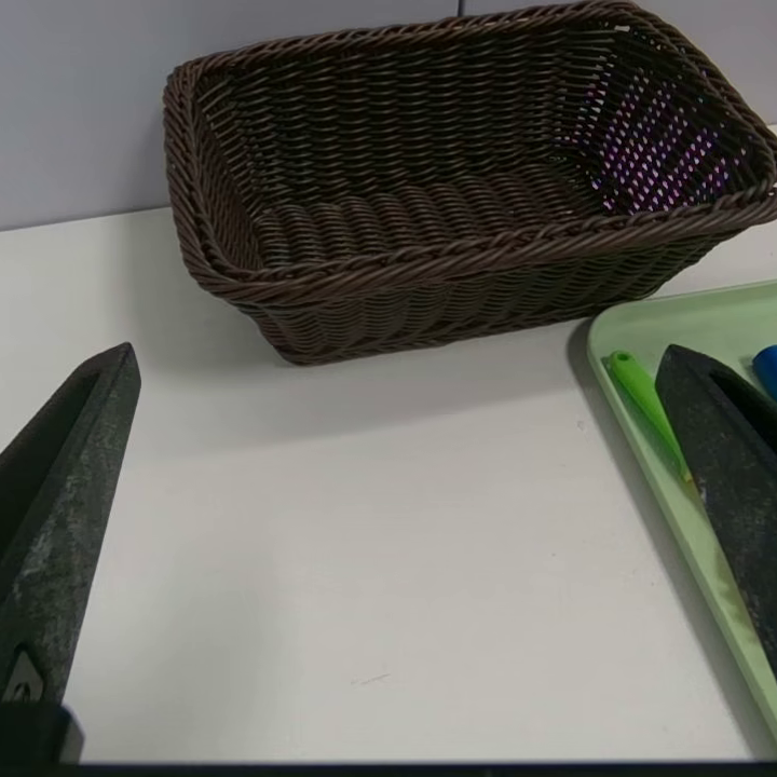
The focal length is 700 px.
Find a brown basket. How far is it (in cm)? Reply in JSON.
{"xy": [454, 179], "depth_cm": 47.8}
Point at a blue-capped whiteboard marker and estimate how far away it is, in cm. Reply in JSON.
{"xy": [776, 368], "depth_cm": 36.1}
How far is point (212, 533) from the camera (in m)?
0.342
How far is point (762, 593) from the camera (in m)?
0.092
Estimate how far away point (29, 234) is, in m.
0.485
